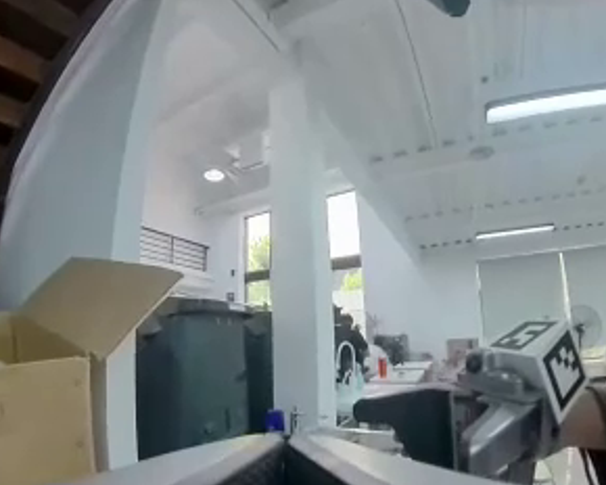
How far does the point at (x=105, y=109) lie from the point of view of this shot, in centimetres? 109.6 centimetres
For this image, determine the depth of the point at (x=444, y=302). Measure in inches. 207.5 inches
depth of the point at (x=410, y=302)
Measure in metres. 5.462 metres
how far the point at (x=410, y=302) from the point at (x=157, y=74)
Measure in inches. 209.0 inches
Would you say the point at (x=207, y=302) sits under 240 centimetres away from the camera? yes
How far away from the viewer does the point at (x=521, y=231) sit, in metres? 4.371 metres
